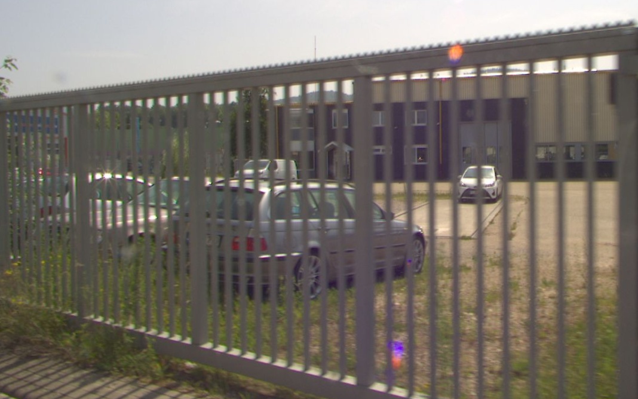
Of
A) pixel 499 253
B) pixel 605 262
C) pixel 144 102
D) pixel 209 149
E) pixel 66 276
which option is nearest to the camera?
pixel 209 149

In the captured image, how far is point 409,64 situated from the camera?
311cm

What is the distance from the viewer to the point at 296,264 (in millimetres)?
6949

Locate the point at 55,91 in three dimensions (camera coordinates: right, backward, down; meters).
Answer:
(-2.27, -5.58, -0.92)

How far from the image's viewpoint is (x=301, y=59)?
3502mm

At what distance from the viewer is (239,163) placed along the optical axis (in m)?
4.06

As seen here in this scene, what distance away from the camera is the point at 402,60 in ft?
10.4

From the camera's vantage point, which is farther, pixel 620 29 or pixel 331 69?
pixel 331 69

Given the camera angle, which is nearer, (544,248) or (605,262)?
(605,262)

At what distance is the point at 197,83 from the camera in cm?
432

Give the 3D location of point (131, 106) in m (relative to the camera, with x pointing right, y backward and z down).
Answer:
(-1.42, -4.84, -0.70)

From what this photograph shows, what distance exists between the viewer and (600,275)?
28.4 feet

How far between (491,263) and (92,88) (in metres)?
7.41

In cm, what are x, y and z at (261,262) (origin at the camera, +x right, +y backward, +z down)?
(-59, -658, 65)

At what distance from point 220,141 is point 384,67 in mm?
1421

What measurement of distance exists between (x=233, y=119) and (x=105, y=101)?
150 centimetres

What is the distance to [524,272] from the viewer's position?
9.29 metres

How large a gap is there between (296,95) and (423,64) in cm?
101

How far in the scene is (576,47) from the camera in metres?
2.52

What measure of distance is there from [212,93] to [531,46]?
2.33m

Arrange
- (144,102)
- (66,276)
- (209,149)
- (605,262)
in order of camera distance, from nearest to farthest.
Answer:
1. (209,149)
2. (144,102)
3. (66,276)
4. (605,262)

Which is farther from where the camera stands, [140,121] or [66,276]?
[66,276]

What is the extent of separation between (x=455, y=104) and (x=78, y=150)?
3.61 metres
